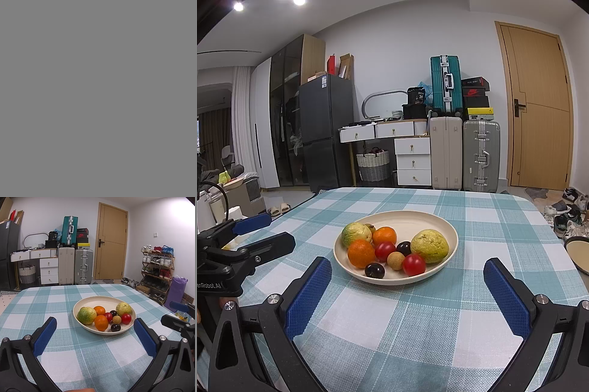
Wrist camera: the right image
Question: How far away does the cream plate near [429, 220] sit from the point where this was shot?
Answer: 1.1 ft

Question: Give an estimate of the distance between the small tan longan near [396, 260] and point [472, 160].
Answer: 5.5 ft

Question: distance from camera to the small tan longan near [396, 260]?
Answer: 0.8 ft

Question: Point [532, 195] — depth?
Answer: 5.9 ft

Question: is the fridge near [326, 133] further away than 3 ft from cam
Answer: yes

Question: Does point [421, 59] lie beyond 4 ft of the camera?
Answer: yes

